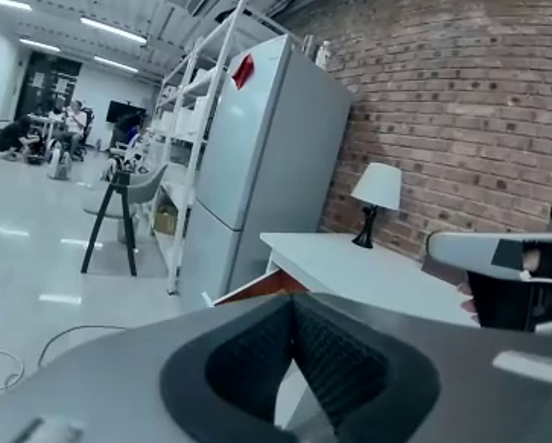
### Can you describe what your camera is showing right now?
A gripper is in the foreground near a white table with an open drawer and a lamp, with a tall fridge, shelving, a chair and some people farther back in a bright indoor space.

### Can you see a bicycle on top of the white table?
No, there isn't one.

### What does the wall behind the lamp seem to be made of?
Brick

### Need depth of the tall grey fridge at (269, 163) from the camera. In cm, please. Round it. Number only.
94

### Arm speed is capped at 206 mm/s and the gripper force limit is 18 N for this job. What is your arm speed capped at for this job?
206 mm/s

